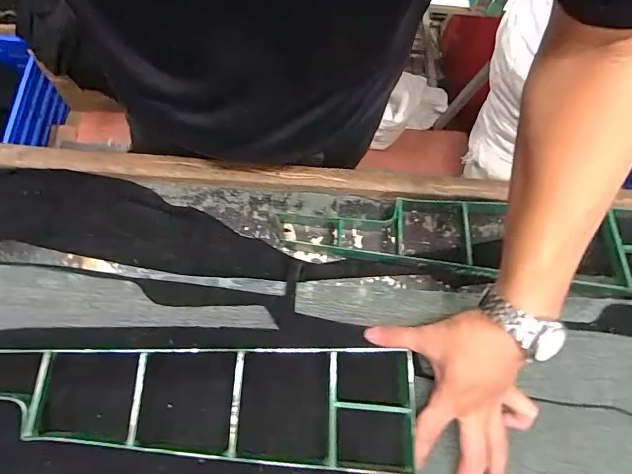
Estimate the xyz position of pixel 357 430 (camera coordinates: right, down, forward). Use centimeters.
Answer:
(3.8, 19.0, 41.7)

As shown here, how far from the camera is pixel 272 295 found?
43.1 centimetres

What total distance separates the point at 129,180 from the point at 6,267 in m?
0.16

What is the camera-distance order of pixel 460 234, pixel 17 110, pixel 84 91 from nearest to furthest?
pixel 460 234
pixel 17 110
pixel 84 91

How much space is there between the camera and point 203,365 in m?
0.40

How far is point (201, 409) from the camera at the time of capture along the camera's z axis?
388 mm

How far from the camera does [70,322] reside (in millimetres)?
382

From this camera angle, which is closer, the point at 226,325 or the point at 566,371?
the point at 226,325

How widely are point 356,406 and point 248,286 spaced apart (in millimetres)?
157

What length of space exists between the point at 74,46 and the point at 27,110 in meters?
0.29

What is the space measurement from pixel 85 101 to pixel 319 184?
1290mm

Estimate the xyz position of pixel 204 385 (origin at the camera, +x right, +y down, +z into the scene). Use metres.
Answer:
(-0.113, 0.147, 0.396)

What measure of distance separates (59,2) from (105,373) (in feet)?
4.17

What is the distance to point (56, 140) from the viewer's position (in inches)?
54.06

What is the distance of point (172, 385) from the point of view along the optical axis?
390mm

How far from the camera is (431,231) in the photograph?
512mm

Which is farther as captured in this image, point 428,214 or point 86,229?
point 428,214

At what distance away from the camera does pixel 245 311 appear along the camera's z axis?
42.2 centimetres

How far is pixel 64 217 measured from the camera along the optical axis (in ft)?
1.42

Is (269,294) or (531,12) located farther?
(531,12)

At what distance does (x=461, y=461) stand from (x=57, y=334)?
15.76 inches

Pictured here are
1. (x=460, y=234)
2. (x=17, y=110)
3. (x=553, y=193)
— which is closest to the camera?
(x=553, y=193)

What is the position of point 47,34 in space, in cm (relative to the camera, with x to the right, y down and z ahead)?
(-84.3, -63.5, 111.3)
